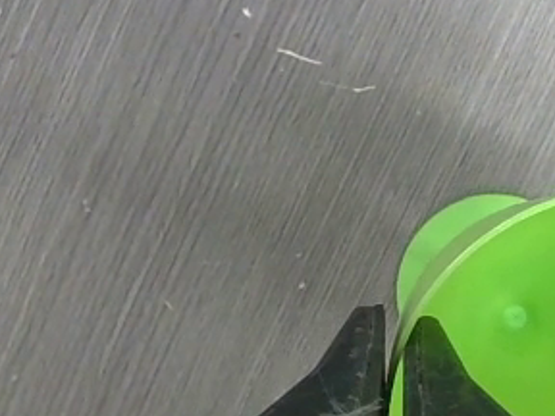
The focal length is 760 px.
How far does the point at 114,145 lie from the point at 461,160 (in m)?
0.130

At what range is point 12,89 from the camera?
30.0cm

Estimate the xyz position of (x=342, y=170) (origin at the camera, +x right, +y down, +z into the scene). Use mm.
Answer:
(25, -14, 286)

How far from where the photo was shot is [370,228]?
28.6cm

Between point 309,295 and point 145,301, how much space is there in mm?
62

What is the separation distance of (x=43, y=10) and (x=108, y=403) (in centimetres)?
15.0

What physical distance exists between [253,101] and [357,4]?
0.053 m

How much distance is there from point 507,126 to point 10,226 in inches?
7.53

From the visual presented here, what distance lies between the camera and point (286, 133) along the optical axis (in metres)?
0.288

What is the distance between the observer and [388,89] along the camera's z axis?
0.924 ft

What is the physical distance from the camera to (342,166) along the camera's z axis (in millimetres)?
286

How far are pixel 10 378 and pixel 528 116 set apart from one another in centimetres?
22.3

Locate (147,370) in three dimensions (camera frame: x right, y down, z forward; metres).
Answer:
(-0.049, 0.063, 0.300)

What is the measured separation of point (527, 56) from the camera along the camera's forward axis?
0.274 meters

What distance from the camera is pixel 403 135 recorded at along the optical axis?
282 millimetres

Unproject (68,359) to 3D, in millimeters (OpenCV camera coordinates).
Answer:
(-79, 58, 304)

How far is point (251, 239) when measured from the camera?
0.292 m

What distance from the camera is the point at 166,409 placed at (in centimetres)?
30.0
